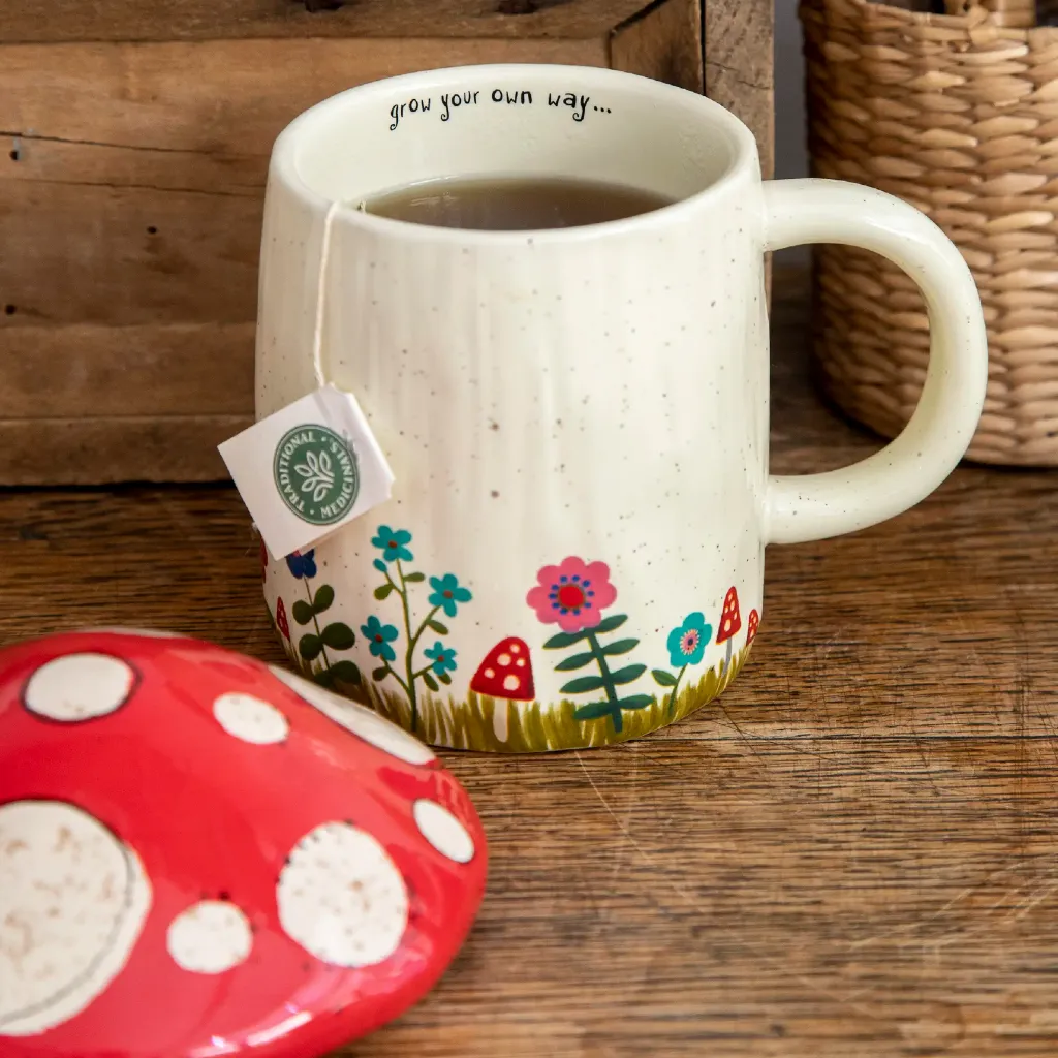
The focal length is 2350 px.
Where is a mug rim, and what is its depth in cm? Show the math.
Pixel: (505, 236)
Endpoints: (273, 156), (755, 151)
Span in the image = √((755 − 273)² + (156 − 151)²) = 482 px
Actual span ≈ 8.3 cm
Distance from the camera = focal length × actual span ÷ span in the image = 2350 × 8.3 ÷ 482 = 40.5 cm
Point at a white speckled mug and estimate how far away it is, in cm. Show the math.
Pixel: (564, 404)
Endpoints: (522, 748), (607, 71)
Span in the image = √((607 − 522)² + (748 − 71)²) = 682 px
Actual span ≈ 11.7 cm
Distance from the camera = focal length × actual span ÷ span in the image = 2350 × 11.7 ÷ 682 = 40.3 cm
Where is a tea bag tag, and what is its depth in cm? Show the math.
Pixel: (308, 469)
Endpoints: (251, 516), (367, 423)
Span in the image = √((367 − 251)² + (516 − 423)²) = 149 px
Actual span ≈ 2.6 cm
Distance from the camera = focal length × actual span ÷ span in the image = 2350 × 2.6 ÷ 149 = 41.0 cm
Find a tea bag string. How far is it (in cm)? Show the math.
Pixel: (322, 299)
Endpoints: (316, 385), (336, 199)
Span in the image = √((336 − 316)² + (385 − 199)²) = 187 px
Actual span ≈ 3.1 cm
Distance from the camera = focal length × actual span ÷ span in the image = 2350 × 3.1 ÷ 187 = 39.0 cm
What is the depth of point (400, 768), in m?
0.39
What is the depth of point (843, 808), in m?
0.41
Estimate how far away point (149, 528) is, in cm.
49.9
